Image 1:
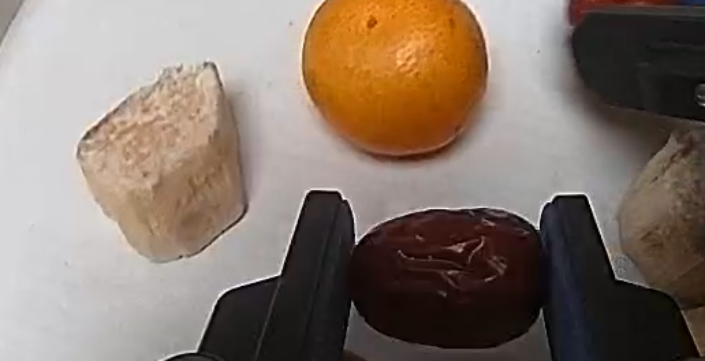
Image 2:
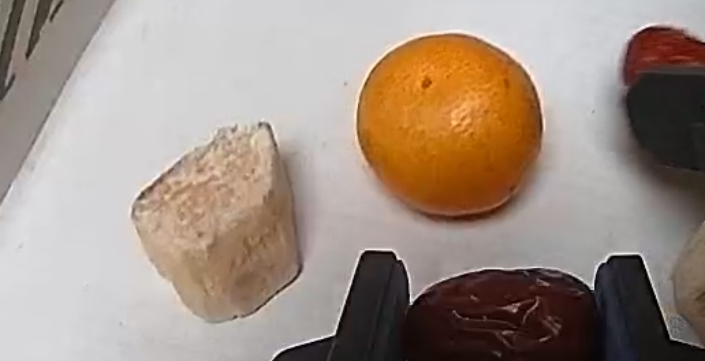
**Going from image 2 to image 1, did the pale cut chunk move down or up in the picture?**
Up

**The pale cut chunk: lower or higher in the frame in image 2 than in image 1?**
Lower

